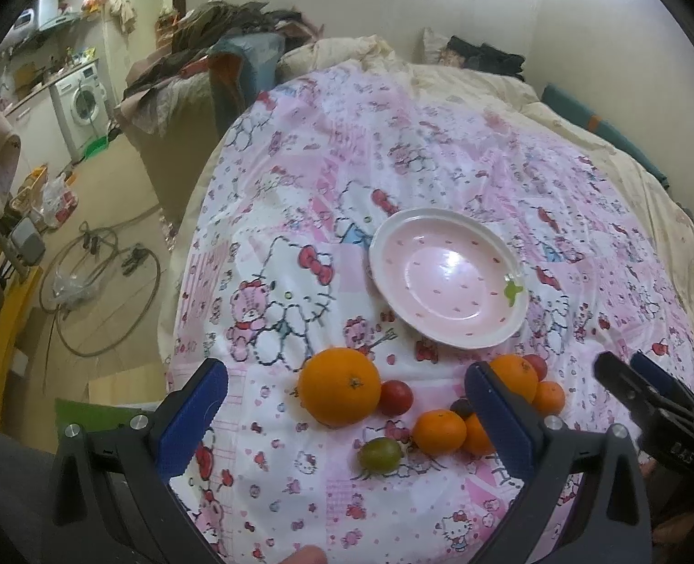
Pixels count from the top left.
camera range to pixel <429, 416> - 20.3 cm
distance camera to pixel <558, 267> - 34.5 cm
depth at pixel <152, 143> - 59.4 cm
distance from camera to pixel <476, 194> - 41.9 cm
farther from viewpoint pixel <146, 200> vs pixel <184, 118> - pixel <146, 200>
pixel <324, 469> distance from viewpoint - 17.8 cm
